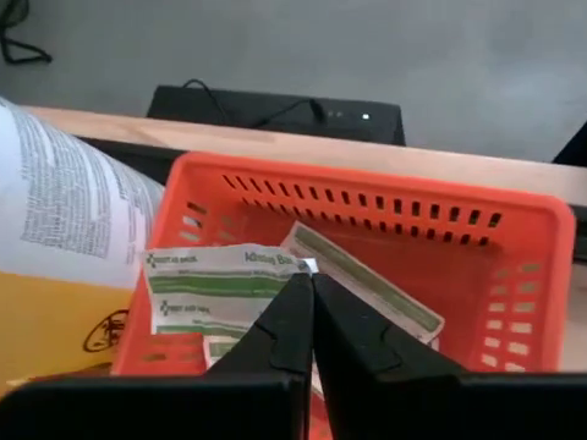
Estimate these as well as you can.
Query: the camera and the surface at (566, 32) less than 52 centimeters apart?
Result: No.
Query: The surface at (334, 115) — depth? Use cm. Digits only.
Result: 61.1
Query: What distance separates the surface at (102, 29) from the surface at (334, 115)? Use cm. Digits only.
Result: 123.7
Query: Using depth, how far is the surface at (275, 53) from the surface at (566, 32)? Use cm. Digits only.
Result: 75.9
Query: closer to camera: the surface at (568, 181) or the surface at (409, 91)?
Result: surface at (568, 181)
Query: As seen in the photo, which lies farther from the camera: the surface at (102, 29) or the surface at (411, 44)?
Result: surface at (102, 29)
